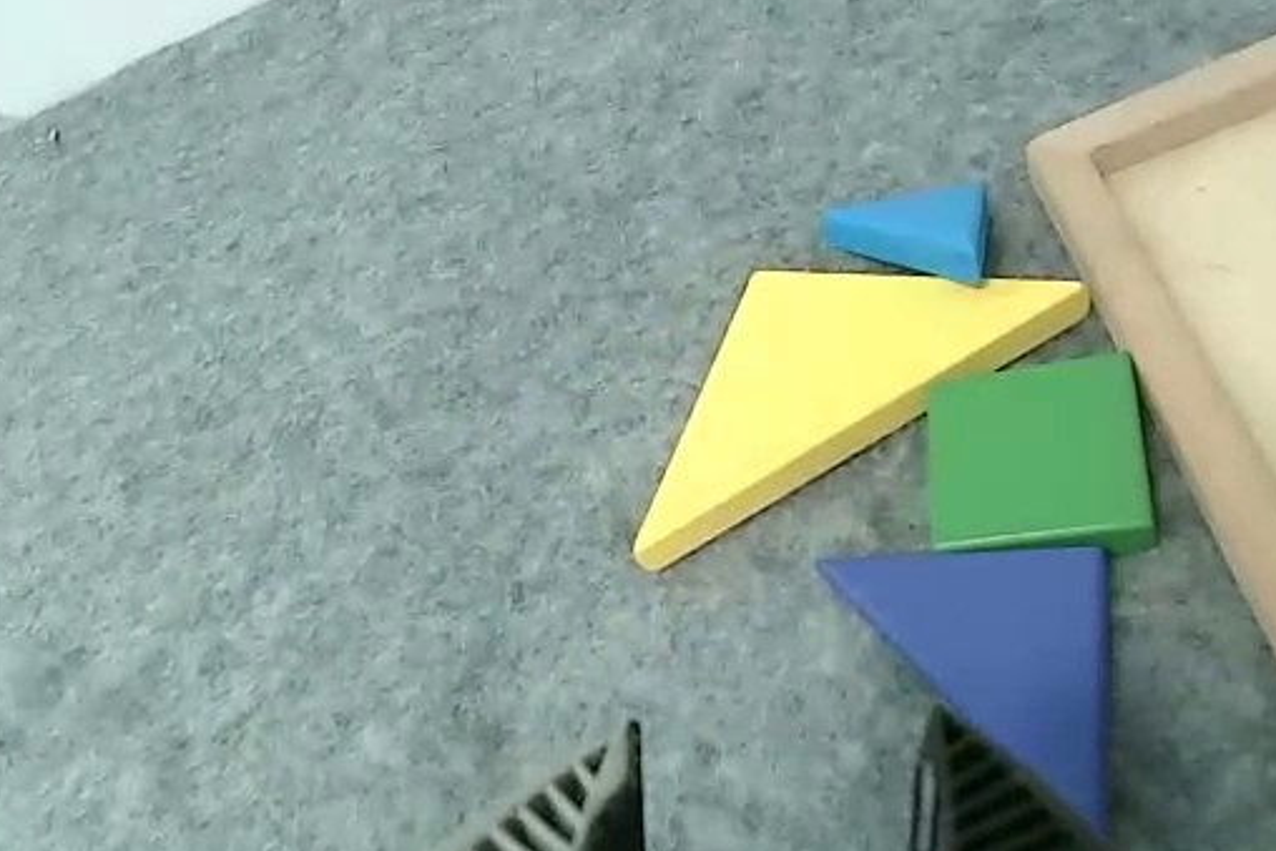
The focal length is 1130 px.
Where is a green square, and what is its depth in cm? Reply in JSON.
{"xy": [1038, 463], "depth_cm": 17.9}
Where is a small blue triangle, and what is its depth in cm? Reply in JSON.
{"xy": [933, 229], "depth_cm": 20.7}
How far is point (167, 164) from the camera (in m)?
0.32
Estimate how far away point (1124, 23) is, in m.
0.22
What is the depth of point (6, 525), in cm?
27.1
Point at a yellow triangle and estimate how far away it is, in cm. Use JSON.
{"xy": [827, 362], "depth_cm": 20.6}
